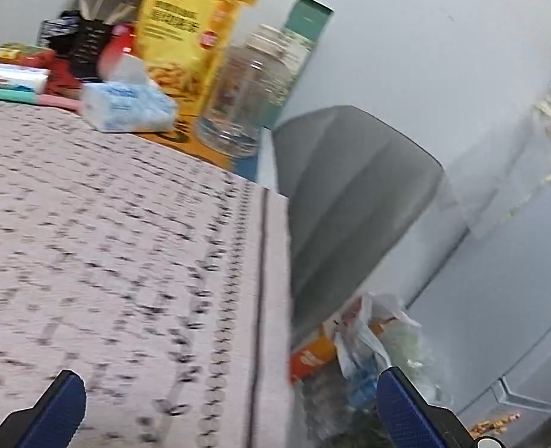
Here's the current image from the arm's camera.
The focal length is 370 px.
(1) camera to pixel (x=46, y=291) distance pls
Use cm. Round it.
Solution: about 22 centimeters
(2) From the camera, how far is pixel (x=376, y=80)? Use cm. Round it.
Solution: about 93 centimeters
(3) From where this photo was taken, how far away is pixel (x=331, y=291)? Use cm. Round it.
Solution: about 75 centimeters
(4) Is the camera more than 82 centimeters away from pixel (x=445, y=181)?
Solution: yes
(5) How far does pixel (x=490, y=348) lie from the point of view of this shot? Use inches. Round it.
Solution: about 33 inches
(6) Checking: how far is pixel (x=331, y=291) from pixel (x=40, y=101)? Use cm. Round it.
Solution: about 65 centimeters
